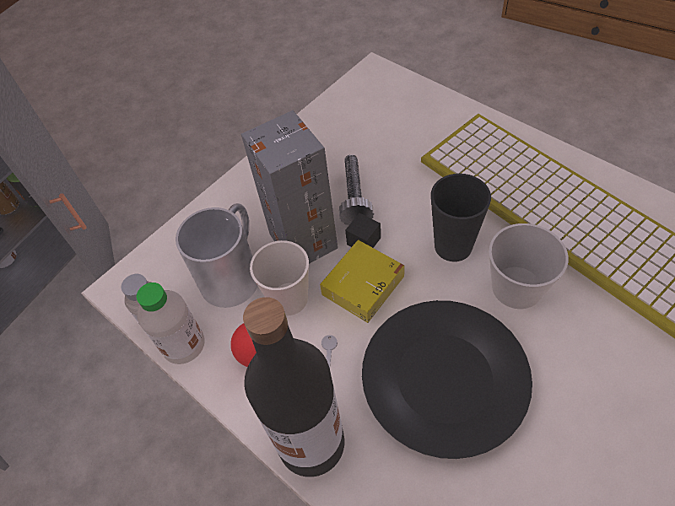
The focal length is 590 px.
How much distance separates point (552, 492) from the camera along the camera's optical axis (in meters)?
0.622

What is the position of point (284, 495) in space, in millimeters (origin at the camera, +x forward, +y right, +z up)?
(1359, -121, -556)

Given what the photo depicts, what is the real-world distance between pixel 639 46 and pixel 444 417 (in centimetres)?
194.4

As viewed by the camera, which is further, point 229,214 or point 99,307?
point 99,307

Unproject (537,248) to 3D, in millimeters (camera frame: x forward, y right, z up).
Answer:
(741, 250, 6)

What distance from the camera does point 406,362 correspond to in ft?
2.339

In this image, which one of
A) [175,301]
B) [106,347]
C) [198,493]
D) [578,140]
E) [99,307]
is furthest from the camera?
[578,140]

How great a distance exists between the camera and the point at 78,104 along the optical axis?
2.197m

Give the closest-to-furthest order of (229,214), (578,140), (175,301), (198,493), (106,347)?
(175,301) < (229,214) < (198,493) < (106,347) < (578,140)

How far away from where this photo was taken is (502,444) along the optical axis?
0.654 meters

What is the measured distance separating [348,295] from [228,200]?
263 mm

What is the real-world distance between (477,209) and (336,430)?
338 millimetres

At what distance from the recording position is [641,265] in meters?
0.752

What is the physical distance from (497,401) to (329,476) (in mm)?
207

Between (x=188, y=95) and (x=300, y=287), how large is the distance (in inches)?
65.61

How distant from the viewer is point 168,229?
0.862m

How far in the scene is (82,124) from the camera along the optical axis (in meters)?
2.133

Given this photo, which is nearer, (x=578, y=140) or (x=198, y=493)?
(x=198, y=493)

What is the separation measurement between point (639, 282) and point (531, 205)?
6.62 inches

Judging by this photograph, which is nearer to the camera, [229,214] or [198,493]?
[229,214]

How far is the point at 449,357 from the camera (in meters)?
0.712

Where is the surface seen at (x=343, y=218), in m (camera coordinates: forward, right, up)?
(0.823, 0.009, 0.047)

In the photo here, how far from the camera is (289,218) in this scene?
71.6 centimetres
